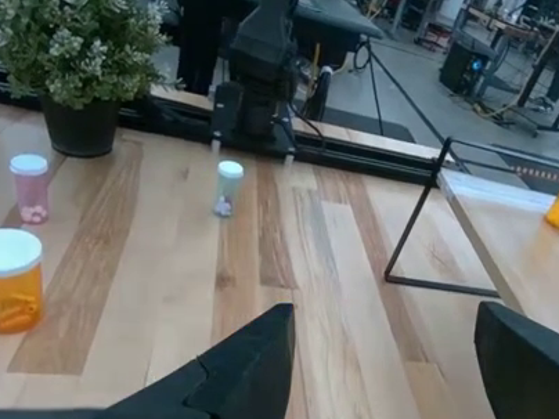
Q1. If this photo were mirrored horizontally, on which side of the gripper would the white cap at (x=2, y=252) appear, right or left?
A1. right

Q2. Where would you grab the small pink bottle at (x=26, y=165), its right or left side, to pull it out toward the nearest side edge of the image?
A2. left

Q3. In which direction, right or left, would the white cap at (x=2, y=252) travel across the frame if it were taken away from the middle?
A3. left

